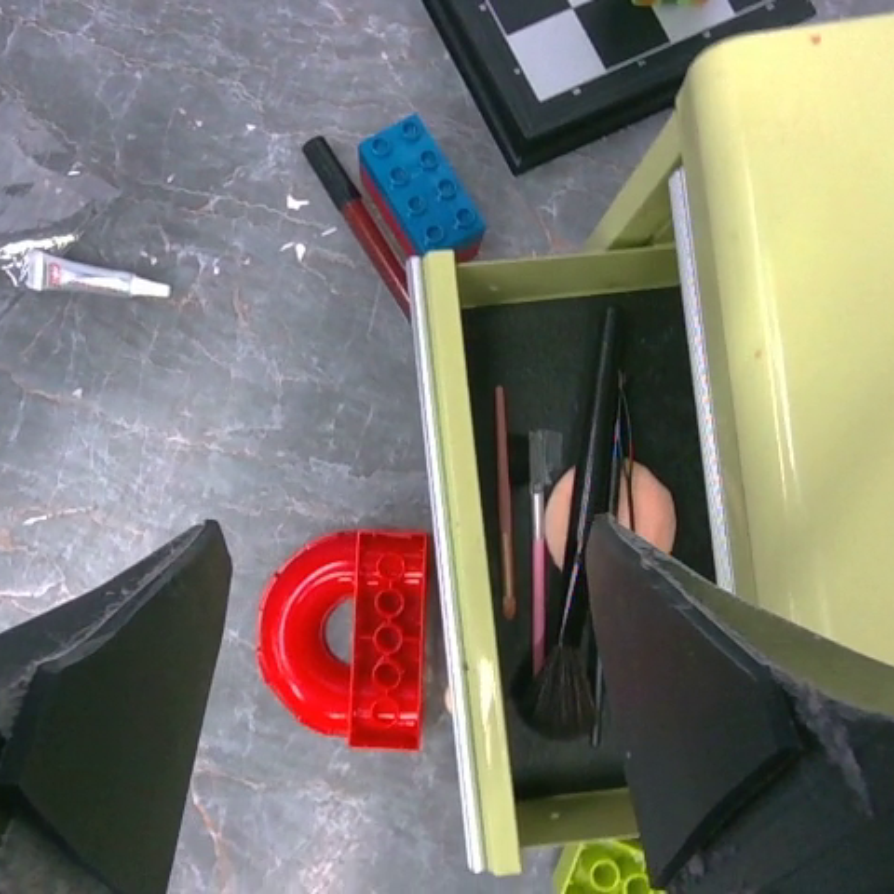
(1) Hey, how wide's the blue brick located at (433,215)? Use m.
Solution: 0.039m
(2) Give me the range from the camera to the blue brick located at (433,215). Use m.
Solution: 0.365m
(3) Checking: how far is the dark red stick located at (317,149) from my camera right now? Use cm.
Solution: 39.6cm
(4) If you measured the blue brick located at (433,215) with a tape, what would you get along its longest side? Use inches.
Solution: 2.5in
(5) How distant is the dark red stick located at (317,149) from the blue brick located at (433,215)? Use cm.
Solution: 7.7cm
